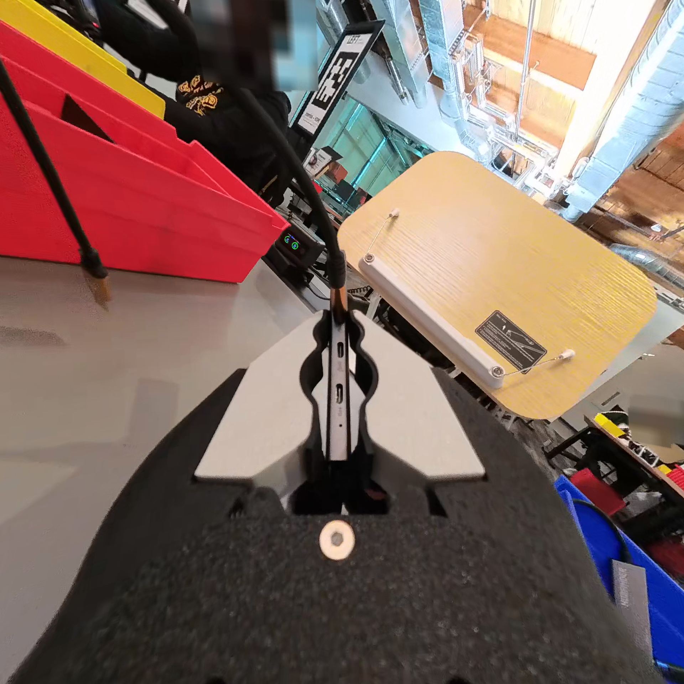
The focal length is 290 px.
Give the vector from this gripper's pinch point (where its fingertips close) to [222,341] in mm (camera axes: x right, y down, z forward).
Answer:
(-113, 15, 122)

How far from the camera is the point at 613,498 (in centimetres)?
317.8

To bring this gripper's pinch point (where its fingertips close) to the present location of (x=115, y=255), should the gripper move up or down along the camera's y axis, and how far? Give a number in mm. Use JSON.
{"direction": "up", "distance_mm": 58}

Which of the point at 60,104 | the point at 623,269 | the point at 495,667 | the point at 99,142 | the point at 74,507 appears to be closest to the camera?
the point at 495,667

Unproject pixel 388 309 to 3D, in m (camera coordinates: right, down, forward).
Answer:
(0.316, -0.220, 1.937)

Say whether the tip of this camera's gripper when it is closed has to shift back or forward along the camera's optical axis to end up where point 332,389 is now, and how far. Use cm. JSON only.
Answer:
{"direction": "back", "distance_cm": 4.3}

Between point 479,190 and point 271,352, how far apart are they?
0.409 m

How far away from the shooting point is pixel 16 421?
0.437 ft

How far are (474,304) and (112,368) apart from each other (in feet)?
1.140

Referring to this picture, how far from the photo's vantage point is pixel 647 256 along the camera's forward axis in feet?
12.970

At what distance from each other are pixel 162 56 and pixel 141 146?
0.885m

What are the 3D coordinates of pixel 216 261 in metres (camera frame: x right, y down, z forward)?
(-0.142, -0.091, 0.326)

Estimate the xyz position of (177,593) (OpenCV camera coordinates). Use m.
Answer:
(-0.025, 0.038, 0.043)

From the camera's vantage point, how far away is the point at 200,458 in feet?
0.220

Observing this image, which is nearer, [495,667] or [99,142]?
[495,667]

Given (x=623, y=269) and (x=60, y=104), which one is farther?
(x=623, y=269)

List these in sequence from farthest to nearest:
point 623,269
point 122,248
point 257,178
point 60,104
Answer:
point 257,178 > point 623,269 > point 60,104 > point 122,248

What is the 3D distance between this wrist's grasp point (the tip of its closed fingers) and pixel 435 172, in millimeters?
357

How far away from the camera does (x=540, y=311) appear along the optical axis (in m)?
0.331

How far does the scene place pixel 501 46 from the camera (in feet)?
10.972

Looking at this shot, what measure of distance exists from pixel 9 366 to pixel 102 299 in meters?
0.076

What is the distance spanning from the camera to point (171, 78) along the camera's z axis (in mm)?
980

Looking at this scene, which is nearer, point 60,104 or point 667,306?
point 60,104

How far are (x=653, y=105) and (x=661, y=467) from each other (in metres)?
3.622

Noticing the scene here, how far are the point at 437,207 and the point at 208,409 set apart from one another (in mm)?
398

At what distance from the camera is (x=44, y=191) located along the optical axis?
18.1 cm

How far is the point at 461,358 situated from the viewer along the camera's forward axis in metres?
0.314
